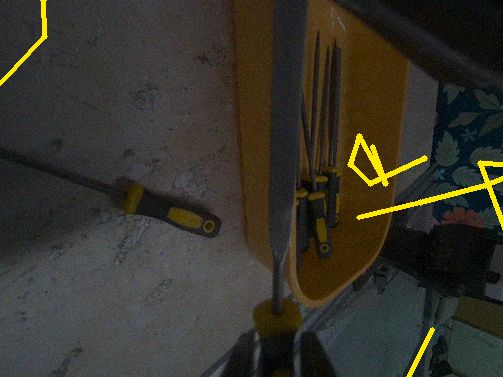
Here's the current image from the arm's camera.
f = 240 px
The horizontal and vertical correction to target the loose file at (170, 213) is three inches left and one inch up.
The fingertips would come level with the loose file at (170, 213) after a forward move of three inches.
